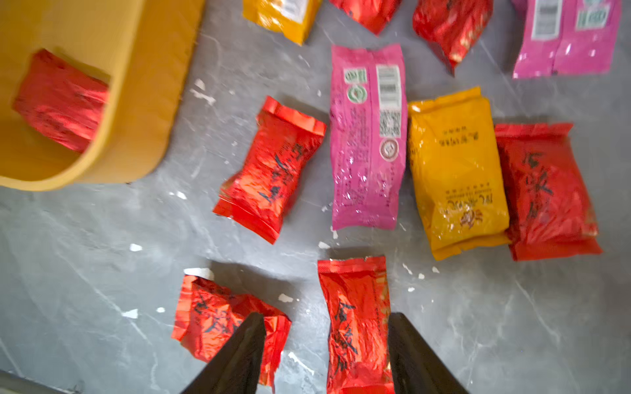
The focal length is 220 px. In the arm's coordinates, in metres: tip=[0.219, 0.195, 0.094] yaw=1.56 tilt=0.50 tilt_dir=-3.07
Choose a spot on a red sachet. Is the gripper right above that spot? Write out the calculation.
Red sachet: pixel (354, 300)
Where the gripper would land: (327, 271)
Error right in the image ~ 0.020 m
Error up in the image ~ -0.017 m
Image right, in the arm's axes = (cos(yaw), sin(yaw)) = (cos(1.56), sin(1.56)) = (0.011, 1.000)
Image up, in the arm's axes = (-sin(yaw), cos(yaw)) = (-1.000, 0.011)
Move = error right * image right + error up * image up = 0.020 * (0.011, 1.000) + (-0.017) * (-1.000, 0.011) = (0.017, 0.020) m
Target = tip + move = (0.219, 0.195) + (0.017, 0.020) = (0.236, 0.215) m
Distance to move = sqrt(0.017**2 + 0.020**2) = 0.026 m
Lined up (within 0.02 m)? 0.026 >= 0.02, so no
